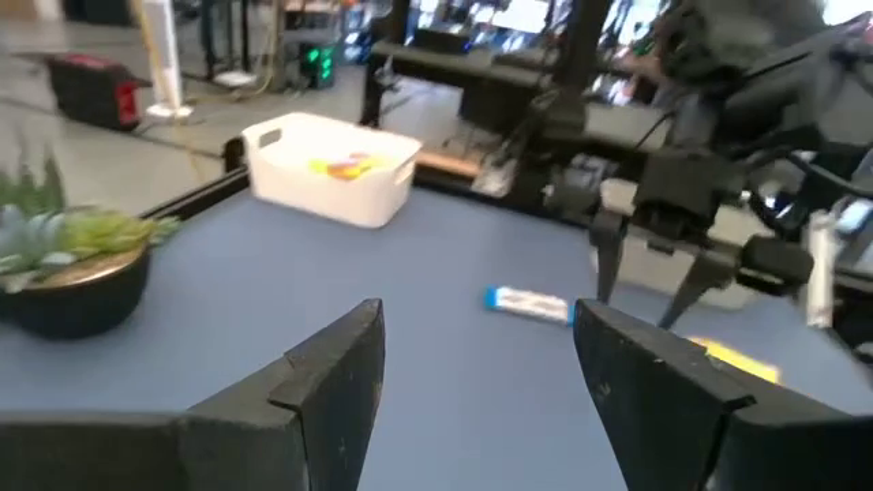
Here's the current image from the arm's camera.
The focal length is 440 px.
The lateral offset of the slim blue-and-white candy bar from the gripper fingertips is 8 centimetres right.
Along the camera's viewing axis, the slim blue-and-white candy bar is 44 centimetres out.
